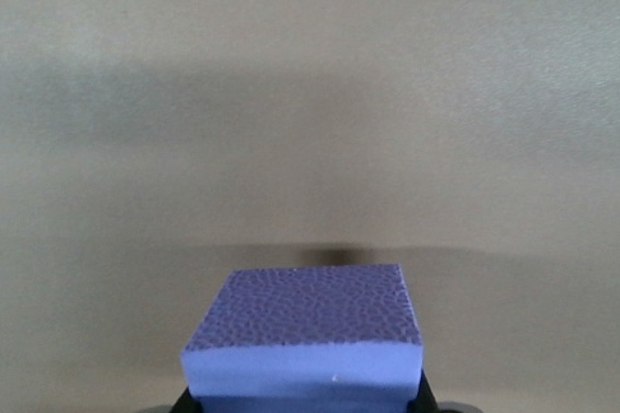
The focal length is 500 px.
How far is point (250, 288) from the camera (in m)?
0.158
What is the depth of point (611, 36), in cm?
18.5
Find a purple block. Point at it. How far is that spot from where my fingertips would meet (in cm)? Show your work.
Where the fingertips would meet: at (312, 375), depth ≈ 16.4 cm
Purple block: at (325, 330), depth ≈ 12.7 cm
Ahead = object depth - fingertip depth = 12.7 - 16.4 = -3.7 cm
Right of the fingertips ≈ 0.6 cm
Down from the fingertips ≈ -2.5 cm
Total distance = sqrt(ahead^2 + right^2 + down^2) = sqrt((-3.7)^2 + 0.6^2 + (-2.5)^2) = 4.5 cm
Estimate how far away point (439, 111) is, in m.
0.195
